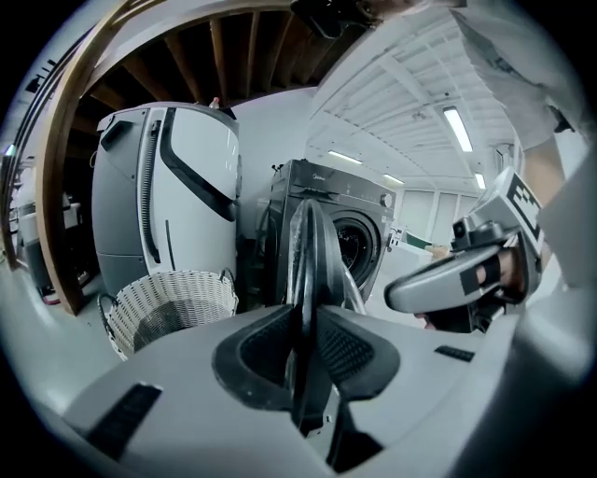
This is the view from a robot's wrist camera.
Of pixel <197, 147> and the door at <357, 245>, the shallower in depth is pixel <197, 147>.
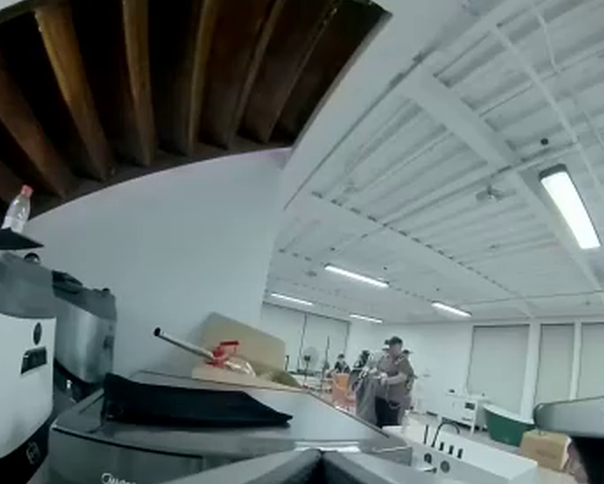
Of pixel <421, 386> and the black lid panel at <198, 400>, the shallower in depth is the black lid panel at <198, 400>.
